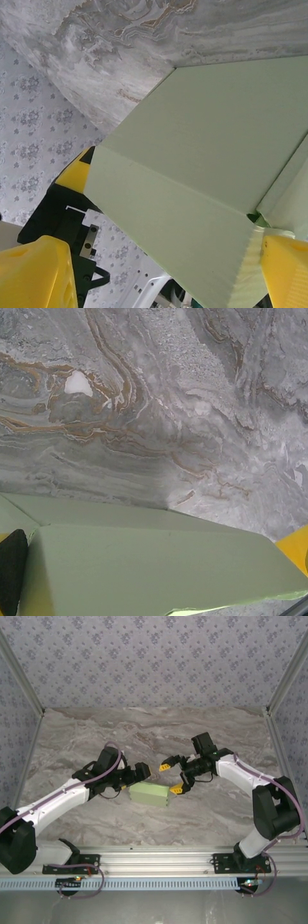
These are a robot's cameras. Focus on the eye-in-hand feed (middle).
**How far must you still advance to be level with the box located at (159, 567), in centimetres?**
0.9 centimetres

